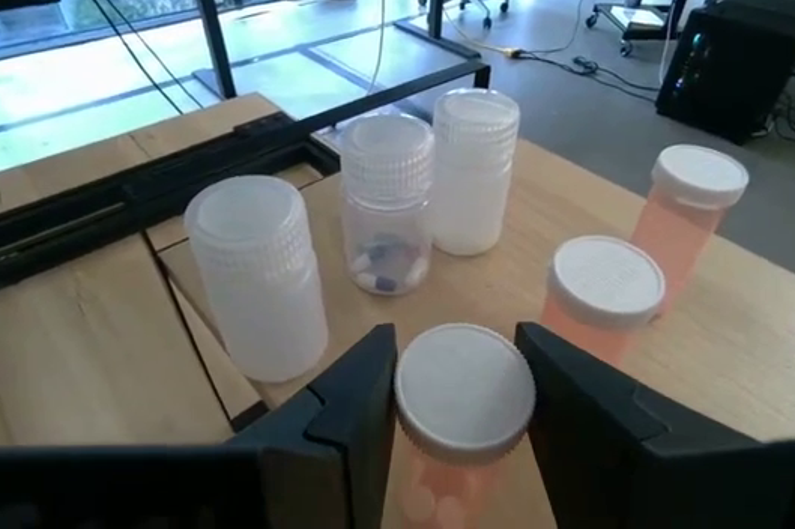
Q1. From the camera's view, a person staring at the pink bottle @ (606, 278) hears 'look at the white cap @ (462, 377)'. Which way do they turn, right or left?
A1. left

Q2. Does the pink bottle @ (606, 278) sit sideways between the white cap @ (462, 377) and the image's left edge?
A2. no

Q3. If this image loads line by line from the top down, which of the pink bottle @ (606, 278) or the white cap @ (462, 377) appears on screen first?
A3. the pink bottle

